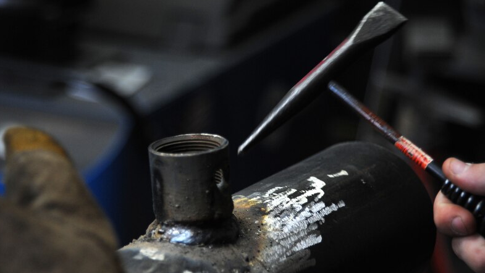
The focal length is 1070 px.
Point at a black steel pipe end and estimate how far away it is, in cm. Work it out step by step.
Pixel: (191, 181)
Endpoints: (184, 134), (198, 227)
Apparent size = sqrt((198 - 184)**2 + (227 - 134)**2) = 94 px
True size ~ 4.8 cm
Depth = focal length * true size / apparent size = 1070 * 4.8 / 94 = 54.6 cm
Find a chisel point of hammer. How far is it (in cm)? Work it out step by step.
Pixel: (330, 68)
Endpoints: (237, 152), (396, 10)
Apparent size = sqrt((396 - 237)**2 + (152 - 10)**2) = 213 px
True size ~ 12.6 cm
Depth = focal length * true size / apparent size = 1070 * 12.6 / 213 = 63.3 cm
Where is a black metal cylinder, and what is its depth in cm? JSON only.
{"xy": [299, 244], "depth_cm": 54.9}
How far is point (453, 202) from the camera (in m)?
0.651
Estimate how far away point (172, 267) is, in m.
0.525
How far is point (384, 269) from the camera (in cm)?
57.7
